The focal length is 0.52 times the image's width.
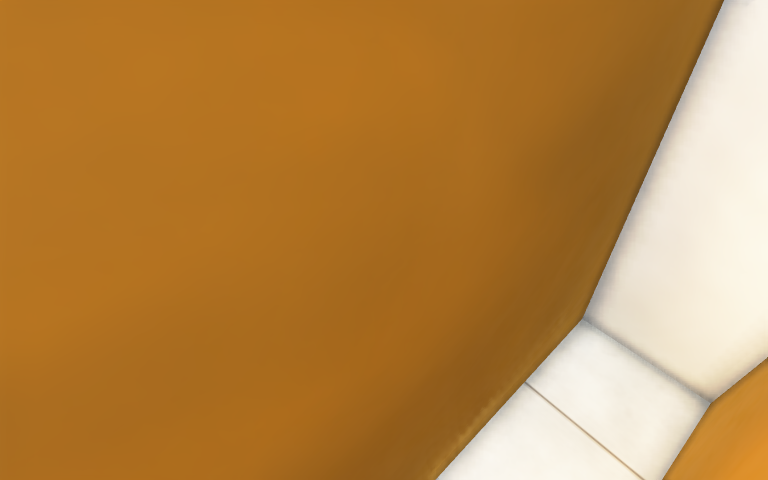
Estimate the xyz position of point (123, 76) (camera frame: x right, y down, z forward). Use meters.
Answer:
(-0.072, -0.045, 0.113)

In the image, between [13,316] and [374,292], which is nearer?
[13,316]

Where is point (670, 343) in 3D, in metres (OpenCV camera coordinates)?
(0.513, 0.185, 0.733)

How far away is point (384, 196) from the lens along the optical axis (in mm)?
217

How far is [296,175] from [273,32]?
0.06 metres

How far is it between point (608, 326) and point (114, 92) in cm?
91.9

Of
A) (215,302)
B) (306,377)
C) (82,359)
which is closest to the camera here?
(82,359)

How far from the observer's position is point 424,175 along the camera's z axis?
23.1 cm

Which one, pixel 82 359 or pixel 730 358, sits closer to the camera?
pixel 82 359

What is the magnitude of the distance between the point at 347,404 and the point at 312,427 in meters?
0.03

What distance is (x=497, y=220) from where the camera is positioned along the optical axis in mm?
328

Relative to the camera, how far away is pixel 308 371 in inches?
10.06

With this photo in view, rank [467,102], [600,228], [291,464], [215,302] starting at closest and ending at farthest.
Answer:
[215,302], [467,102], [291,464], [600,228]

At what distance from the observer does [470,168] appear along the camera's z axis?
0.854 ft

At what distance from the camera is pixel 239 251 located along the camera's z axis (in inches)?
6.75

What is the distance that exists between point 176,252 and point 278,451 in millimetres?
193

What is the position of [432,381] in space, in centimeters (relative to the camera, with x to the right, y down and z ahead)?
(5.1, 14.7, 42.6)

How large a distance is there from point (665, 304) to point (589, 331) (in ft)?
0.63

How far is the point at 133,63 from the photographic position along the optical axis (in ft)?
0.37

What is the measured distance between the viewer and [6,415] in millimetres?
141

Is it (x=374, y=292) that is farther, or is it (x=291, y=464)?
(x=291, y=464)

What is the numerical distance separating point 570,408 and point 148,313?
79.9cm

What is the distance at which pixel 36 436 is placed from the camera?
152 millimetres
